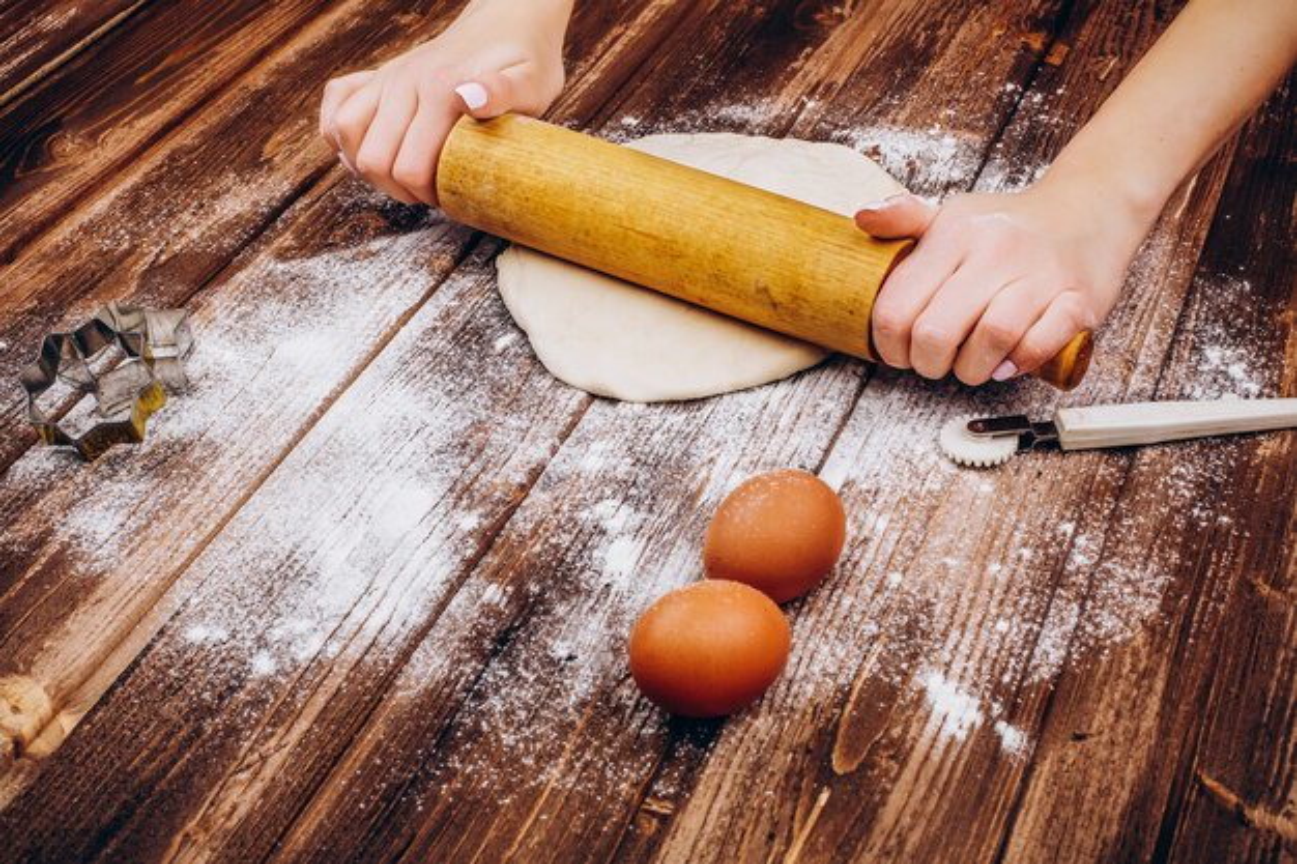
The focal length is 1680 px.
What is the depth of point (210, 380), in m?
0.723
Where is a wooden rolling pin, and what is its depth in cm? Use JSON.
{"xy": [680, 233], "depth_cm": 69.8}
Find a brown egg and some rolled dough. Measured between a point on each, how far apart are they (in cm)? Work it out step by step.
Brown egg: at (709, 649), depth: about 56.9 cm
Rolled dough: at (666, 326), depth: about 72.2 cm
Gap in the image plane: about 11.9 cm
Depth gap = 72.2 - 56.9 = 15.3 cm
Distance = sqrt(gap in the image plane^2 + depth gap^2) = sqrt(11.9^2 + 15.3^2) = 19.4 cm
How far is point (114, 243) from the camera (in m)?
0.793
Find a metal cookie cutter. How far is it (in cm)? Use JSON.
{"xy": [106, 376], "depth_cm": 70.8}
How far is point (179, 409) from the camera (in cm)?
71.3
